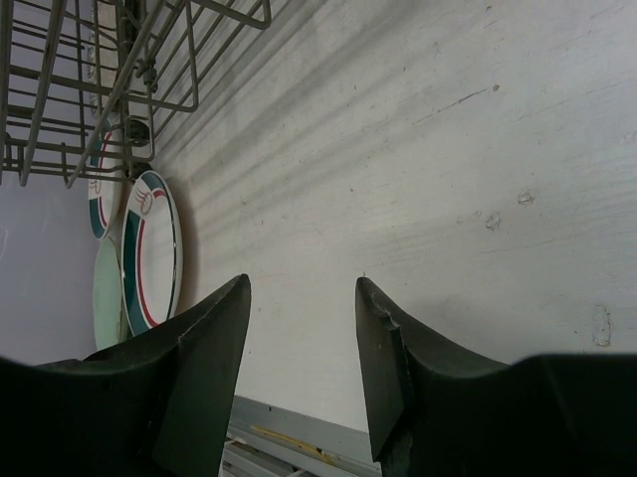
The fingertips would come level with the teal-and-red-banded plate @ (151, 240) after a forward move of 222 millimeters.
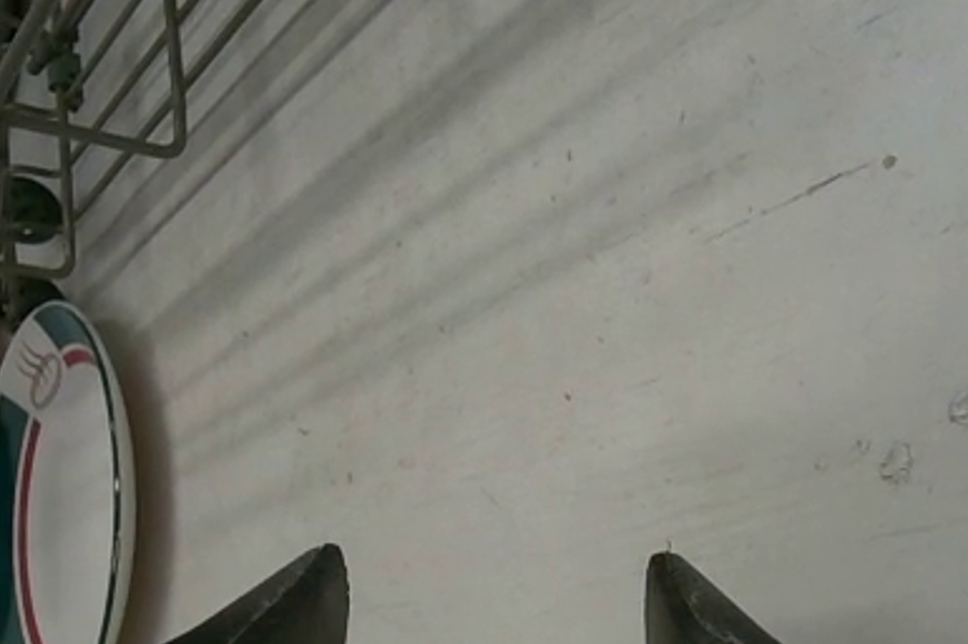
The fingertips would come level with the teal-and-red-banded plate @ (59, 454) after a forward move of 232 millimeters.
